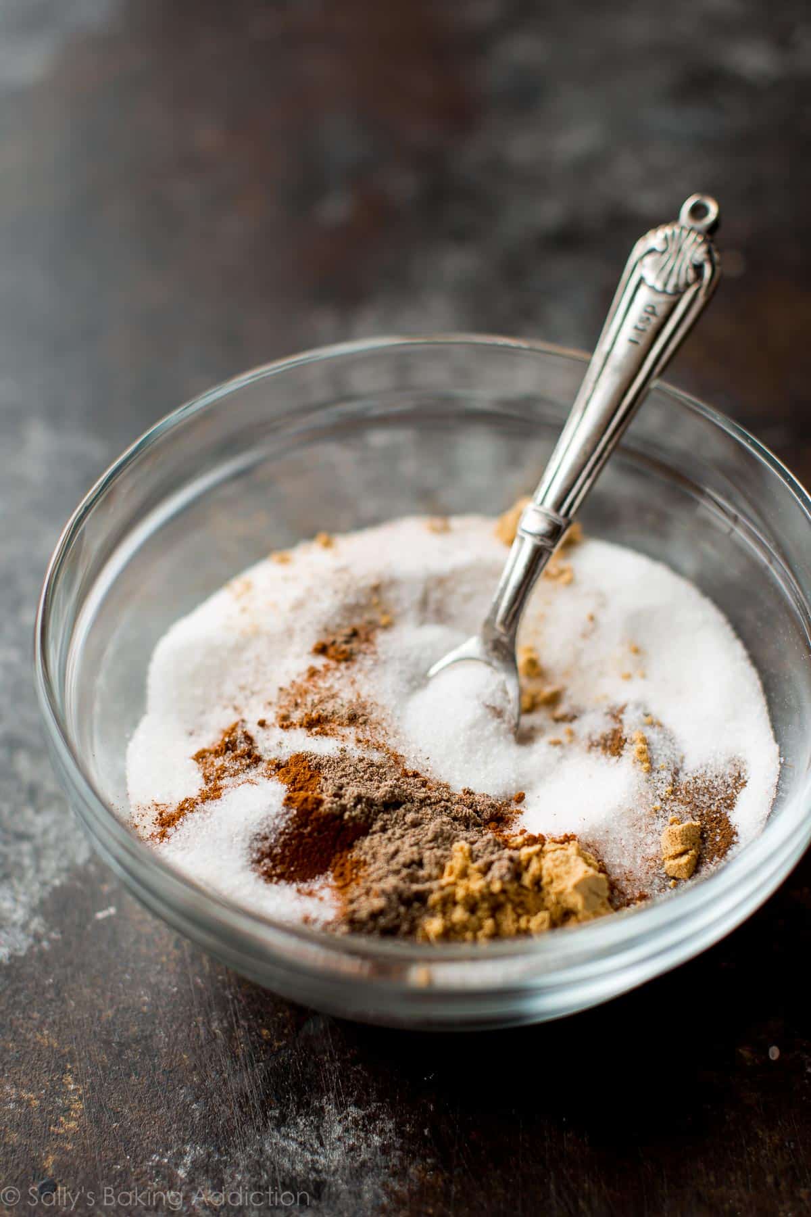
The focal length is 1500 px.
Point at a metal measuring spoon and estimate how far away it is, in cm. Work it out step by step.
Position in the image: (603, 414)
Edges: (483, 662), (705, 195)
Apparent size = √((705 − 483)² + (662 − 195)²) = 517 px
Actual size ≈ 8.5 cm
Depth = focal length × actual size ÷ apparent size = 1500 × 8.5 ÷ 517 = 24.7 cm
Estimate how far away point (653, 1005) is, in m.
0.248
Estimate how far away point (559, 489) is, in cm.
25.4
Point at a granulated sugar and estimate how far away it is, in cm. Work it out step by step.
Position in the image: (371, 698)
Edges: (147, 702), (765, 702)
Apparent size = 765 − 147 = 618 px
Actual size ≈ 11.0 cm
Depth = focal length × actual size ÷ apparent size = 1500 × 11.0 ÷ 618 = 26.7 cm
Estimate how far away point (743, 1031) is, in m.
0.247
